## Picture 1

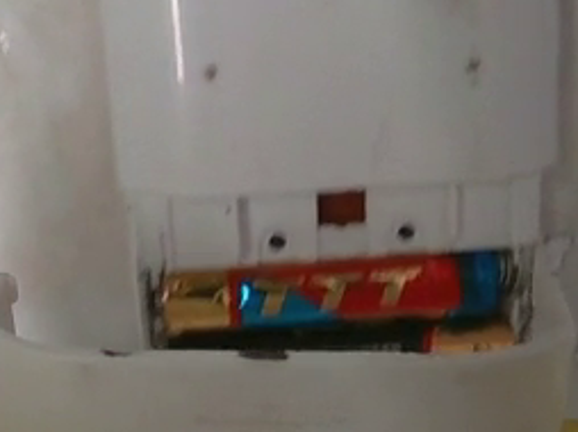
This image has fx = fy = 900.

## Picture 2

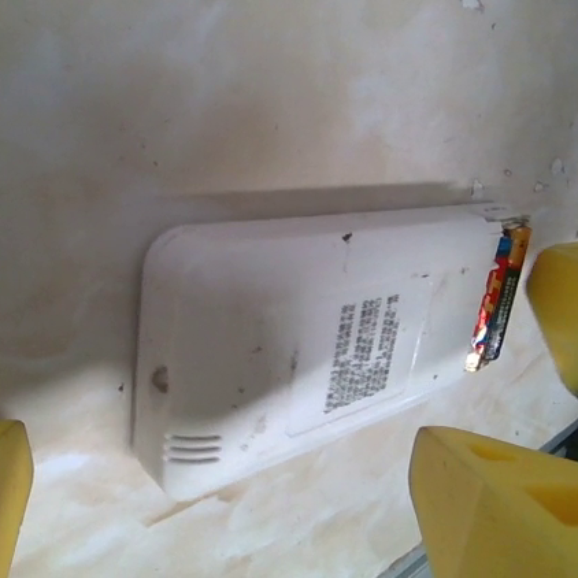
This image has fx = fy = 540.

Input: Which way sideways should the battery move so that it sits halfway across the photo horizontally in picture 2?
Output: Left
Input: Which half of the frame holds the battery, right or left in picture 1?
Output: Right
